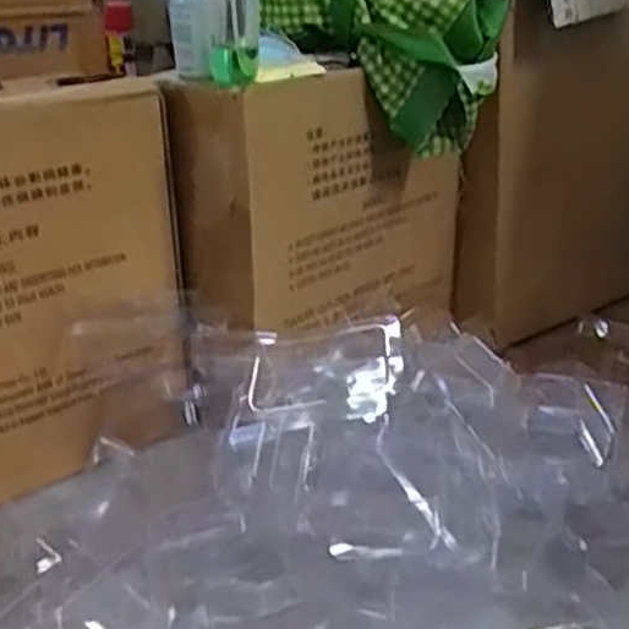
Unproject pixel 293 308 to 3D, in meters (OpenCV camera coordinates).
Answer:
(-0.017, -0.004, 0.665)

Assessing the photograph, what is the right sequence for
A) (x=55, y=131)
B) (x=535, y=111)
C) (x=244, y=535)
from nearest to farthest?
(x=244, y=535) < (x=55, y=131) < (x=535, y=111)

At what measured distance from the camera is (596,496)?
500 millimetres

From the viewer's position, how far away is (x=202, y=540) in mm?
485

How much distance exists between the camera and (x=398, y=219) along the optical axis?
736 mm

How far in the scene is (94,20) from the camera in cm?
77.0

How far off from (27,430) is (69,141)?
7.94 inches

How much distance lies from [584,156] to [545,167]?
0.193ft

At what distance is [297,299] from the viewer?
2.182 feet

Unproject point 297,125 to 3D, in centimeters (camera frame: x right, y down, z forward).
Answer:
(-1.2, -13.6, 60.4)

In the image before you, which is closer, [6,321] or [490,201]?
[6,321]

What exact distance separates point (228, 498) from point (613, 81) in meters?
0.610

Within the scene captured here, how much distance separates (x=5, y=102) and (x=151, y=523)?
10.89 inches

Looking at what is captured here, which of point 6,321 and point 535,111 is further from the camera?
point 535,111

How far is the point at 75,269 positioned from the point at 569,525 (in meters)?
0.359

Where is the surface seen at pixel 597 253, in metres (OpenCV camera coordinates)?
(0.309, -0.066, 0.929)

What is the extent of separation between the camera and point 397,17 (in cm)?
64.1

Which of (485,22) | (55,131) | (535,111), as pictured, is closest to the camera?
(55,131)

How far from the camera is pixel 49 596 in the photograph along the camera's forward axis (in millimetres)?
456

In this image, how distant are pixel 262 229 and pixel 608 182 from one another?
463 mm

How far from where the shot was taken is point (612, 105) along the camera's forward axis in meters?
0.860

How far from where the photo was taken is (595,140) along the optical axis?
2.820ft

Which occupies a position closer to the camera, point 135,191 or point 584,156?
point 135,191
